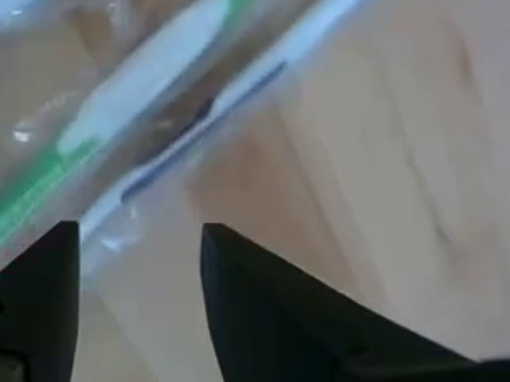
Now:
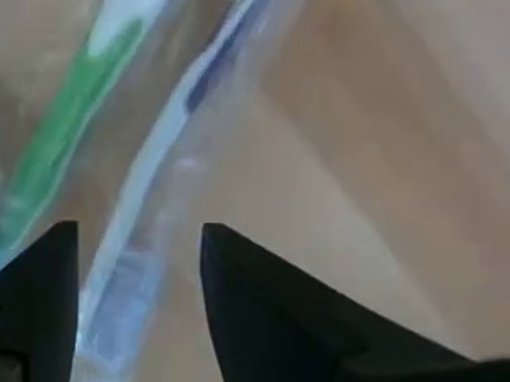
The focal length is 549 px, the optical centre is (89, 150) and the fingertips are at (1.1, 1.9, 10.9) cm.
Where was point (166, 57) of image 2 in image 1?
[106, 169]
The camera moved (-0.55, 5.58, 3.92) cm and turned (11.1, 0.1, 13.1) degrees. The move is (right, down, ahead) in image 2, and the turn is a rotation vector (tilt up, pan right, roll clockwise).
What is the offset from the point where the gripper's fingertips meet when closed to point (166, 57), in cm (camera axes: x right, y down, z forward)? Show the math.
Match in image 1: (106, 169)
Lens distortion: small
Without the rotation = (106, 169) rotated by (-11.1, -0.1, -13.1) degrees = (122, 272)
Shift in y = 272 - 57 = 215 px
Pixels from centre = 272 - 150 = 122 px
Depth = (focal length × move down - pixels from centre × move ahead) / shift = (549 × 5.58 - 122 × 3.92) / 215 = (3063.42 - 478.24) / 215 = 2585.18 / 215 = 12.0 cm
Right of the camera = (x - centre x) × depth / focal length = (166 - 89) × 12.0 / 549 = 1.7 cm
Down from the camera = (y - centre y) × depth / focal length = (57 - 150) × 12.0 / 549 = -2.0 cm
Offset = (right, down, depth) - fingertips = (1.7, -2.0, 12.0) - (1.1, 1.9, 10.9) = (0.6, -3.9, 1.1) cm
If I closed now, would that point be between the fingertips? no
